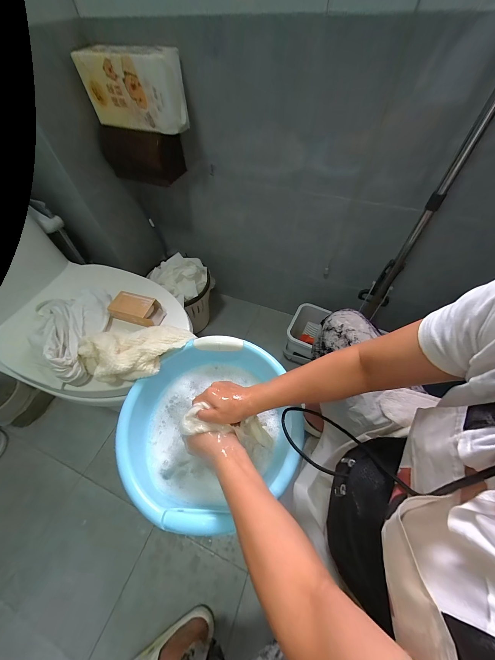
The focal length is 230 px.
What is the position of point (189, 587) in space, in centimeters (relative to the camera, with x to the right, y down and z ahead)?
(-16.4, 72.3, 65.2)

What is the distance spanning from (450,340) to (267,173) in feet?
3.328

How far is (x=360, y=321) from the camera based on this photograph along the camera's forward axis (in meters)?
0.511

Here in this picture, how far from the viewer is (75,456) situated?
807mm

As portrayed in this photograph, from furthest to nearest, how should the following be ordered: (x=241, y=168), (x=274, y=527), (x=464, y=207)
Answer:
(x=241, y=168)
(x=464, y=207)
(x=274, y=527)

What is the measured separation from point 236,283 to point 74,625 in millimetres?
1196

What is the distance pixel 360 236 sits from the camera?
0.728 m

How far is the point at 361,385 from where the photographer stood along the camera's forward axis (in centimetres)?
36.5

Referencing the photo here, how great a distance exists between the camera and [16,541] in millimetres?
694

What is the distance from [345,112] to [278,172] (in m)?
0.373

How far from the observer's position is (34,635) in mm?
591

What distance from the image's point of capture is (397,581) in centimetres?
20.7

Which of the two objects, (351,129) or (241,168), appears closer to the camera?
(351,129)

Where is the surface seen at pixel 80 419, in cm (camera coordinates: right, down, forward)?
(-62.9, 33.9, 87.1)

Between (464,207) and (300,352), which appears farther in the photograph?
(300,352)

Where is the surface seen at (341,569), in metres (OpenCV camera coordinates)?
(0.142, 0.363, 0.355)

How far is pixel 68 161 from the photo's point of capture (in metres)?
0.615

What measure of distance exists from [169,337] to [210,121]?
732mm

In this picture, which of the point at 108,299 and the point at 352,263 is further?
the point at 352,263

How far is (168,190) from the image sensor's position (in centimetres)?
76.0

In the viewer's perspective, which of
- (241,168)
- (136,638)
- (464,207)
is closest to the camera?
(464,207)

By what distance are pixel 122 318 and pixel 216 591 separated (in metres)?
0.779

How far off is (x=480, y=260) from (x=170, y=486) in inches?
37.70
